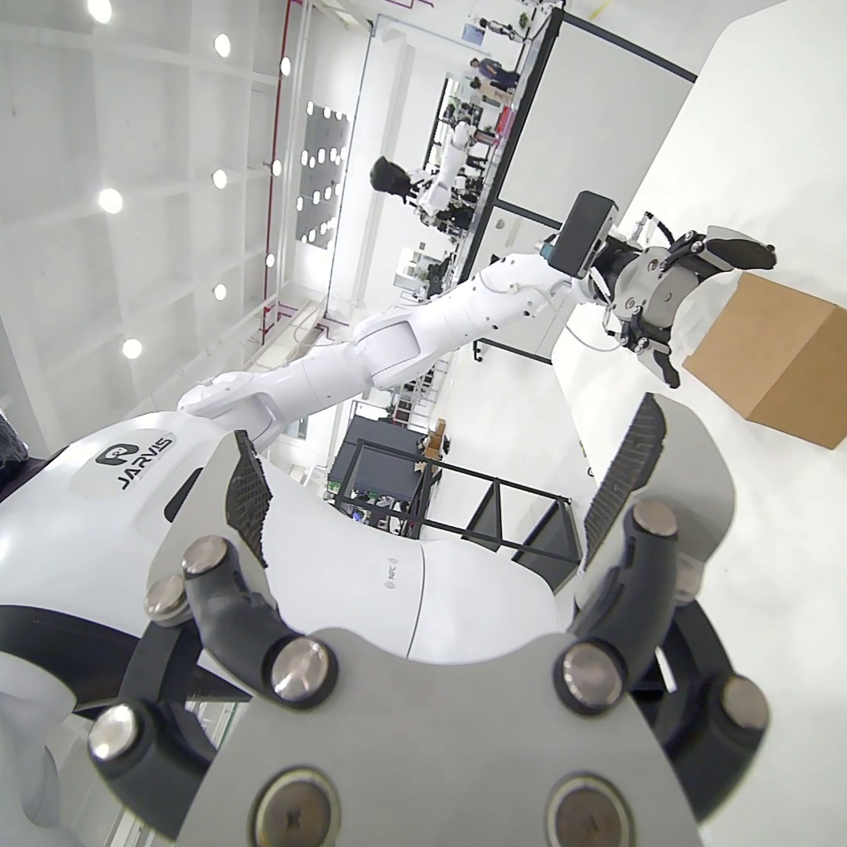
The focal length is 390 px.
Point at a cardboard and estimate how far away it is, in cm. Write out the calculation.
Pixel: (792, 360)
Opposite edges: (764, 425), (831, 303)
Size in the image = √((831 − 764)² + (425 − 303)²) = 139 px
Physical size ≈ 8.3 cm
Depth = focal length × physical size / size in the image = 390 × 8.3 / 139 = 23.3 cm
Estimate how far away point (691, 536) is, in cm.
7.7
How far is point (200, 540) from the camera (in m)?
0.079
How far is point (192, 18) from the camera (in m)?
3.656
